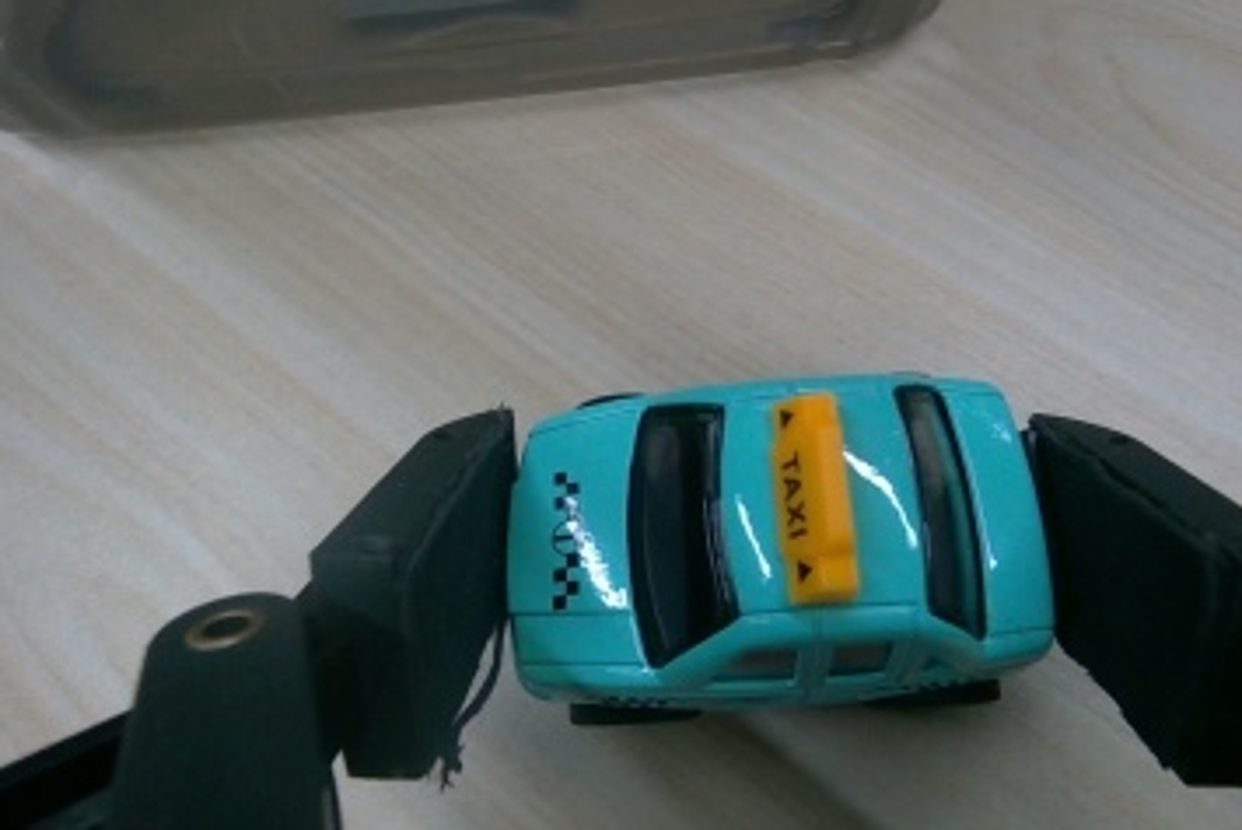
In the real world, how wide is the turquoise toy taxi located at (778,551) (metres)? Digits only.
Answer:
0.033
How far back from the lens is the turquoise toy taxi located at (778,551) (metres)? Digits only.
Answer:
0.073
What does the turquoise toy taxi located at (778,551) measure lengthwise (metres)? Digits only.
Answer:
0.055
